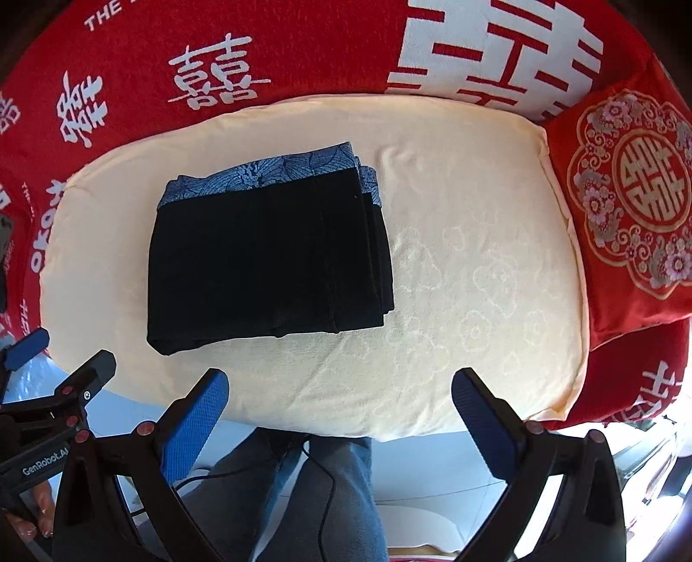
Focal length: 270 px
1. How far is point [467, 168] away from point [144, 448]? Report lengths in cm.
43.6 cm
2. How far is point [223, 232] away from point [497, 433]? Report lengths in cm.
28.8 cm
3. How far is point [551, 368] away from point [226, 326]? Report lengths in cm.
45.4 cm
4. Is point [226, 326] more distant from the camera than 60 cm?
no
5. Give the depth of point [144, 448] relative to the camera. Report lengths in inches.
2.3 in
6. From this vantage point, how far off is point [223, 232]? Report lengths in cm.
26.3 cm
